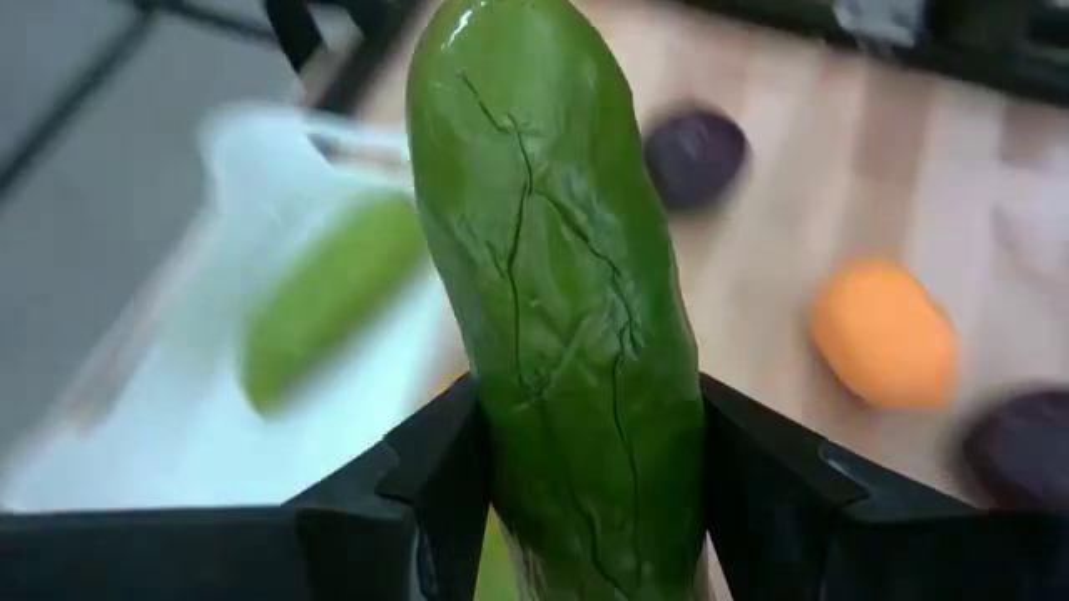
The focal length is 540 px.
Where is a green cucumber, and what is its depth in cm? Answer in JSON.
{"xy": [537, 197], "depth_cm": 7.4}
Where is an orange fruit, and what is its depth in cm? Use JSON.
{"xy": [886, 341], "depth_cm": 25.1}
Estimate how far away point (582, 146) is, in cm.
7.4
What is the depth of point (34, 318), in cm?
123.7
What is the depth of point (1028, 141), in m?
0.343
